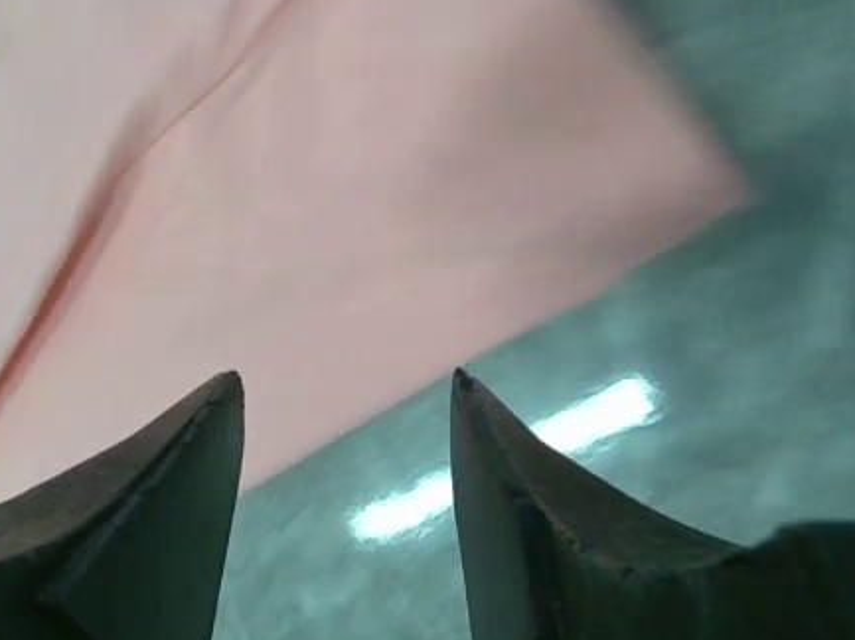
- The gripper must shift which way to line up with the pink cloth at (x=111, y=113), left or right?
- Looks like left.
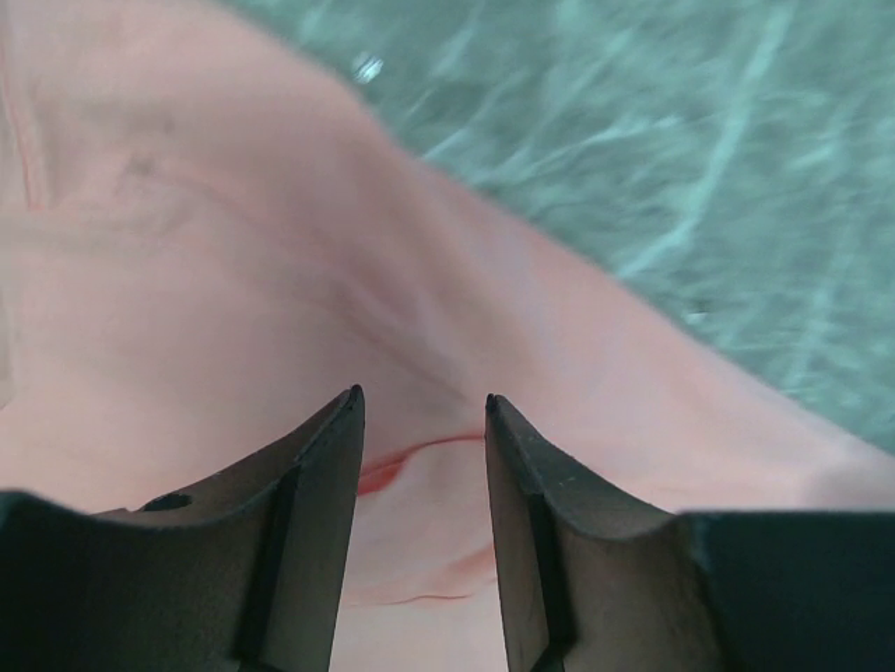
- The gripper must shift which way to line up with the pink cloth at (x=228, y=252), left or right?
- Looks like left.
